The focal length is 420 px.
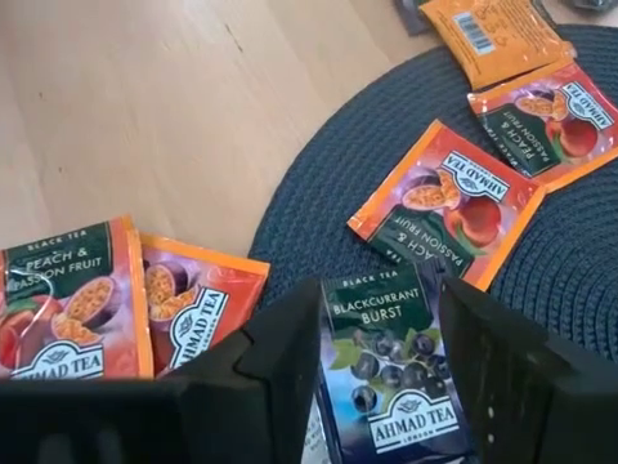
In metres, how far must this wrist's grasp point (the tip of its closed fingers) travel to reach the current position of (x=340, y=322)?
0.059

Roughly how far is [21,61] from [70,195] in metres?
0.090

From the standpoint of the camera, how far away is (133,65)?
232 millimetres

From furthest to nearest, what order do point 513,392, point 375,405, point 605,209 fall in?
point 605,209 > point 375,405 > point 513,392

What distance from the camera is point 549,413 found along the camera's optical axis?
0.193ft

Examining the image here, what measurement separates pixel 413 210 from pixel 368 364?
0.238 ft

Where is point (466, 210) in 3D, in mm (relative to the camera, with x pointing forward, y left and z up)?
(188, -73, 10)

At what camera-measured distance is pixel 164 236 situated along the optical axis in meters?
0.192

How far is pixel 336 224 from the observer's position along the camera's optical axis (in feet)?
0.626

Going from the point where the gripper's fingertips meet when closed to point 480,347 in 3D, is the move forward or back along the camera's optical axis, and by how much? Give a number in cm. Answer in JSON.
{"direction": "back", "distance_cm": 2.8}

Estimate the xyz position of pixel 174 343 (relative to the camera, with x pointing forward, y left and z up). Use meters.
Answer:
(0.165, 0.051, -0.043)

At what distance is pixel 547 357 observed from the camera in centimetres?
6.2

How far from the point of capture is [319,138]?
0.691 feet

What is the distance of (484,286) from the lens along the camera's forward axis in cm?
17.4

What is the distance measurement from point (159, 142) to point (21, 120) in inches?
2.73

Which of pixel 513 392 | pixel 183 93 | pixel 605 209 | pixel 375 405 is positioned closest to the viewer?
pixel 513 392

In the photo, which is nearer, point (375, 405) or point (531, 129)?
point (375, 405)

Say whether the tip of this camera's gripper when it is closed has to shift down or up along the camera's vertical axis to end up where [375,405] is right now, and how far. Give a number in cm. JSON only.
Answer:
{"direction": "down", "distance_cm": 4.5}

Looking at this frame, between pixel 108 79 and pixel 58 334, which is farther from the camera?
pixel 108 79

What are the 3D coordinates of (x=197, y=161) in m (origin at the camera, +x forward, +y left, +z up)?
(0.208, 0.053, 0.034)

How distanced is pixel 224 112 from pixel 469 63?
5.33 inches

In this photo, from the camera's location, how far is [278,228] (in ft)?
0.626

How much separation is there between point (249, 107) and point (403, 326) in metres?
0.136

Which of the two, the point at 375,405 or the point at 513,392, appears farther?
the point at 375,405

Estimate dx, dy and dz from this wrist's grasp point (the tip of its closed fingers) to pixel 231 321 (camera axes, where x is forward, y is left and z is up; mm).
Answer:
(59, 50, -17)

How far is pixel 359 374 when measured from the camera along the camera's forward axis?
0.155 meters
